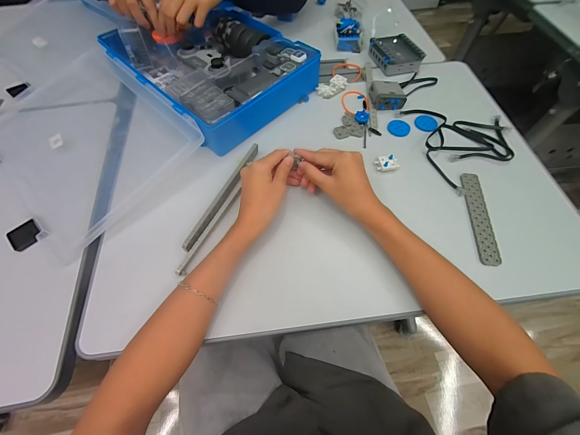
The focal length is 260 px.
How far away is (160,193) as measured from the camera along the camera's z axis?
0.393 meters

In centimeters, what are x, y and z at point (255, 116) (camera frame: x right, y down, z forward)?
(-5.8, -17.1, 44.6)

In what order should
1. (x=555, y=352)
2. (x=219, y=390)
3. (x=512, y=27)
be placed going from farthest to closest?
1. (x=512, y=27)
2. (x=555, y=352)
3. (x=219, y=390)

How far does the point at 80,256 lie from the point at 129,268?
61 mm

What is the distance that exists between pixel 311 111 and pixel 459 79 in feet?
1.026

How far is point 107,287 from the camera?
13.53 inches

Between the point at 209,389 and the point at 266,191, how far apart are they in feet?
1.028

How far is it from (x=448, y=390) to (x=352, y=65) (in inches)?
36.74

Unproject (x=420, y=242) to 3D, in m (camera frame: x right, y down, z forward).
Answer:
(0.164, 0.031, 0.329)

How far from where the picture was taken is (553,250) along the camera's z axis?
37.9 centimetres

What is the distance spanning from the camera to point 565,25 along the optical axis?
25.57 inches

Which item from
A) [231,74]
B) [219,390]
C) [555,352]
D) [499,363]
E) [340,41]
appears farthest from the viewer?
[555,352]

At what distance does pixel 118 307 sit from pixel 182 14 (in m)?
0.486

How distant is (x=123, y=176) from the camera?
420 millimetres

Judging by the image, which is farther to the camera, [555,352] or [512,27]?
[512,27]

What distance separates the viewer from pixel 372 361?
435 mm

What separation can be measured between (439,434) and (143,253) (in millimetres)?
913

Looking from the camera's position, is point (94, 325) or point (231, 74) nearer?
point (94, 325)

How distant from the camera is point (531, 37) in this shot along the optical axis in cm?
102.3

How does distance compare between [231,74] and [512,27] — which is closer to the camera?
[231,74]

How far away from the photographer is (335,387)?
39.4cm

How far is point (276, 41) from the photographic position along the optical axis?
48.6 cm

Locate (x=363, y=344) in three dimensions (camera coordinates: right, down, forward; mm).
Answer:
(125, 215, 444)
